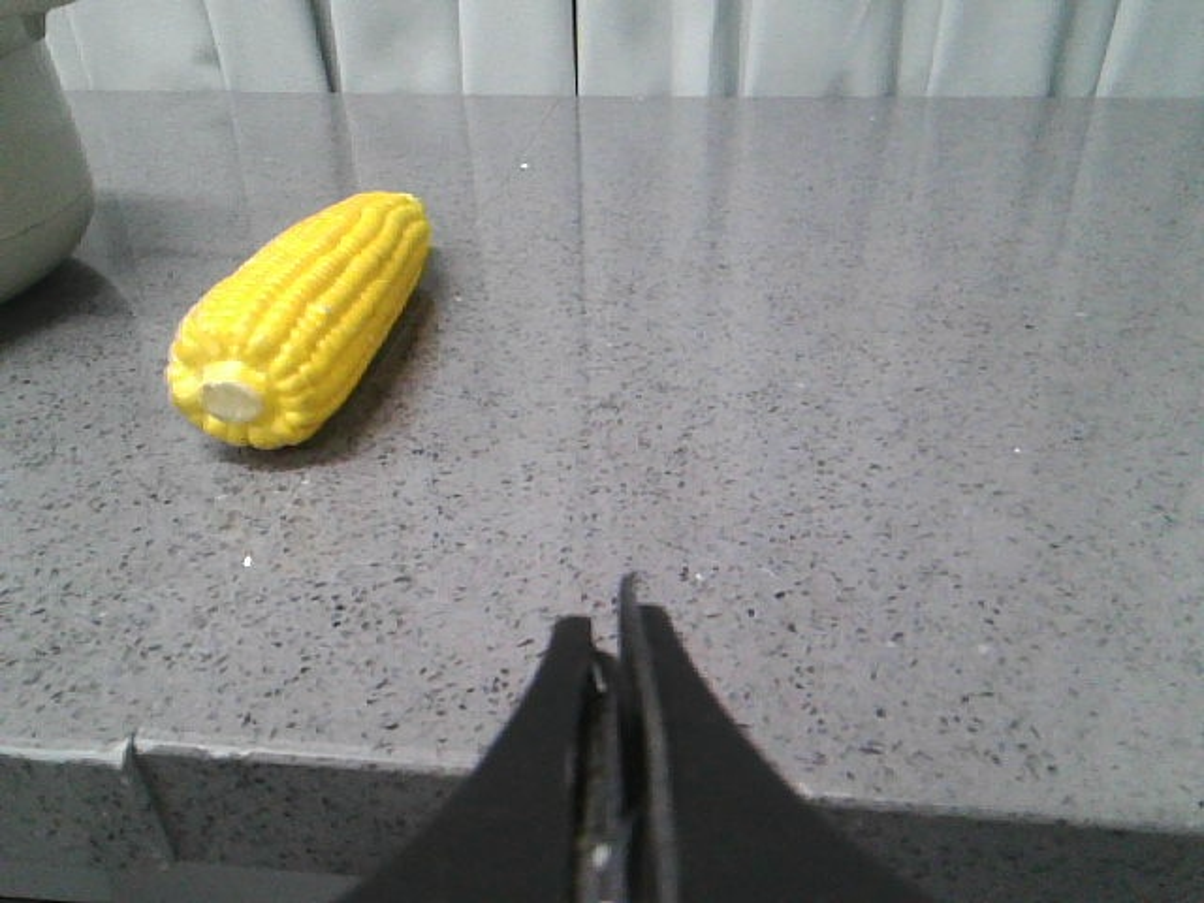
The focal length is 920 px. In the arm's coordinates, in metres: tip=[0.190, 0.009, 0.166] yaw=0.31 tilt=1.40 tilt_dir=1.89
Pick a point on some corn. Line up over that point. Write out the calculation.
Corn: pixel (303, 322)
Spot straight below the gripper: below the image
Gap right in the image ≈ -0.090 m
Gap up in the image ≈ 0.163 m
Image right, in the arm's axes = (cos(yaw), sin(yaw)) = (cos(0.31), sin(0.31)) = (0.952, 0.305)
Image up, in the arm's axes = (-sin(yaw), cos(yaw)) = (-0.305, 0.952)
Move = gap right · image right + gap up · image up = -0.090 · (0.952, 0.305) + 0.163 · (-0.305, 0.952) = (-0.135, 0.128) m
New position = tip + move = (0.190, 0.009) + (-0.135, 0.128) = (0.055, 0.137) m
Distance to move = √((-0.135)² + 0.128²) = 0.186 m
Lined up to begin with (within 0.02 m)? 0.186 ≥ 0.02, so no
